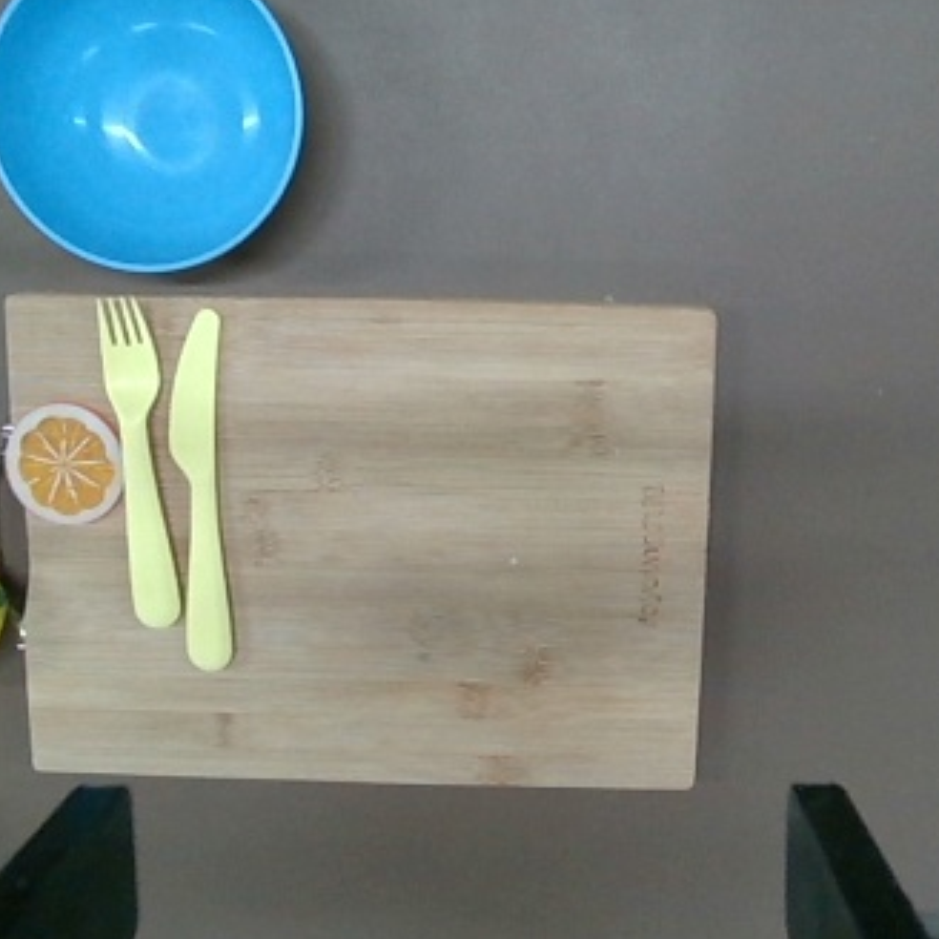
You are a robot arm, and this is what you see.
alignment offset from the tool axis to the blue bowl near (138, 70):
left by 0.166m, up by 0.175m
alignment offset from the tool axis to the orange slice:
left by 0.211m, up by 0.000m
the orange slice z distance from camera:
0.519m
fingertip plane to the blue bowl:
0.345m
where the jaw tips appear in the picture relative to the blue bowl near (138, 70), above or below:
below
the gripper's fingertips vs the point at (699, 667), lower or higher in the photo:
lower
